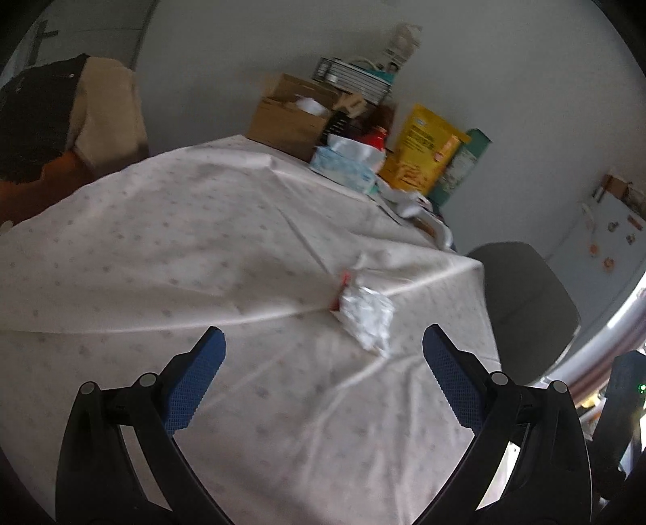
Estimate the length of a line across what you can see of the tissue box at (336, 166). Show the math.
Real size ~ 14.2 cm
Edge pixels: (313, 156), (373, 184)
Apparent size = sqrt((373 - 313)**2 + (184 - 156)**2) = 66 px
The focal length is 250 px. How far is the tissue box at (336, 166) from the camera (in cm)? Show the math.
Depth = focal length * real size / apparent size = 250 * 14.2 / 66 = 53.8 cm
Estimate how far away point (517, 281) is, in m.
0.599
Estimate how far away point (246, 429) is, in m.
0.141
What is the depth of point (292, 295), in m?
0.249
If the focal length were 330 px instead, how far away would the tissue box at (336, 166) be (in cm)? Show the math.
Depth = focal length * real size / apparent size = 330 * 14.2 / 66 = 71.0 cm
